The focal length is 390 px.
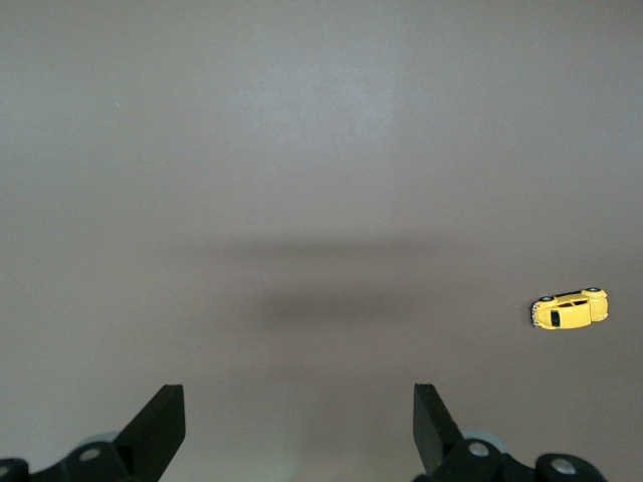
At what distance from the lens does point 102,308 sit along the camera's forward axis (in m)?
0.593

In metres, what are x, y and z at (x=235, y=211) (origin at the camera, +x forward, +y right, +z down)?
(0.559, -0.128, -0.049)

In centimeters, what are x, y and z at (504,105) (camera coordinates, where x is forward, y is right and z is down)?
(52.3, 24.4, -18.9)

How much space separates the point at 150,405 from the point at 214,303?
45.9 cm

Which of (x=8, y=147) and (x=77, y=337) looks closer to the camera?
(x=8, y=147)

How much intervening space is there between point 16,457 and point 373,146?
2.541 feet

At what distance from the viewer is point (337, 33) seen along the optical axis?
0.506m

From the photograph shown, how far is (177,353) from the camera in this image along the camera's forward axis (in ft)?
1.993

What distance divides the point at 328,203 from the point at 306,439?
1.278 ft

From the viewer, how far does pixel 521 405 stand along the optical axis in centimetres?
61.8

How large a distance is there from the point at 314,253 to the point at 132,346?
325 millimetres

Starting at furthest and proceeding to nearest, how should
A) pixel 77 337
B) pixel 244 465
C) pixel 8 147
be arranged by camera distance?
pixel 244 465, pixel 77 337, pixel 8 147

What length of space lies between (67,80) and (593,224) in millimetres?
761

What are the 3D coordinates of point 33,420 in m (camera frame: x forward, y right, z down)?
(0.637, -0.480, 0.289)

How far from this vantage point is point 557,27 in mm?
501

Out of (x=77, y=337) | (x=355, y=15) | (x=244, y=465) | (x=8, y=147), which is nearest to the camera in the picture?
(x=355, y=15)

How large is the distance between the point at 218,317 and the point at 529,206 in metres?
0.486

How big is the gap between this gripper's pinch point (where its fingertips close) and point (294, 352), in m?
0.454

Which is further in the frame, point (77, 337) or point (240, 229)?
point (77, 337)

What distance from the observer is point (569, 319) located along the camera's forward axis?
553 mm

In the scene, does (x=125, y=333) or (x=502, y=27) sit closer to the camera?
(x=502, y=27)

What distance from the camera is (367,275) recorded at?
0.576 meters

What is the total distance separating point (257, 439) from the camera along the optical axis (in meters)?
0.639

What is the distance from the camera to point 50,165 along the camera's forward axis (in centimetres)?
54.8

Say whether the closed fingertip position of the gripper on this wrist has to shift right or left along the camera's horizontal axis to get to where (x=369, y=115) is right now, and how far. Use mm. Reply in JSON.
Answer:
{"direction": "right", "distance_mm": 71}

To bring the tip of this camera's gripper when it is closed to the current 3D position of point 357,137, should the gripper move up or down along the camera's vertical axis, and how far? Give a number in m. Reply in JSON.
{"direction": "up", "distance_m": 0.211}

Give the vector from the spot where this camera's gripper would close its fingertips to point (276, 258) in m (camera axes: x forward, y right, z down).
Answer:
(0.408, -0.060, -0.043)
